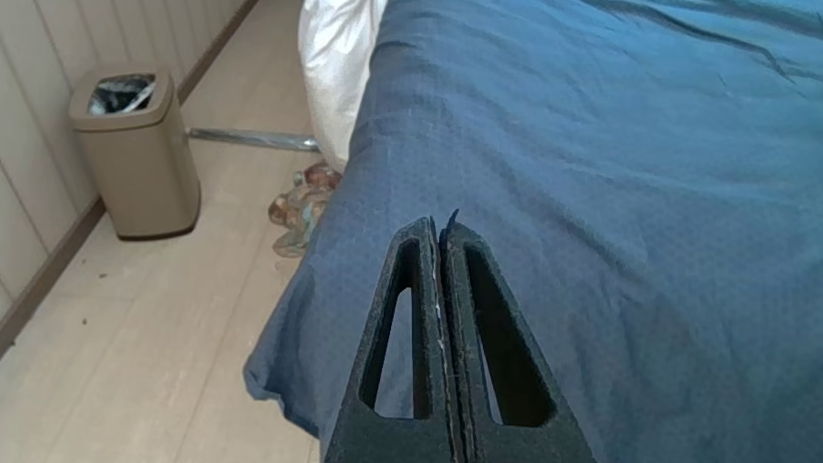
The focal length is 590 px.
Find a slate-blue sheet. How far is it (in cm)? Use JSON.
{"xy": [636, 98], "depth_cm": 52.9}
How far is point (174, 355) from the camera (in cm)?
113.9
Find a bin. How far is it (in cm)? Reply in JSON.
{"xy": [126, 123], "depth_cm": 112.6}
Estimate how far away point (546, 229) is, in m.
0.423
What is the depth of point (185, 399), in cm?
107.7
